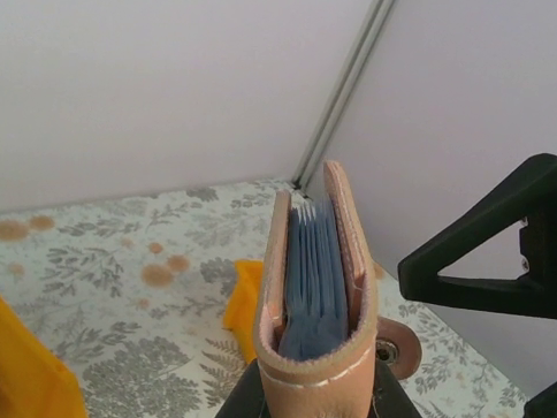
What is the range offset of the spot at (472, 53) behind the spot at (43, 323)? -> 9.4 inches
Between the spot at (268, 138) and the spot at (472, 53), what's the distance? -> 14.5 inches
How far away does the spot at (464, 139) sit from the point where this was shot? -> 31.2 inches
Range to the spot at (239, 172)? -> 35.3 inches
I'd like the distance from the camera to the spot at (268, 138). -> 35.1 inches
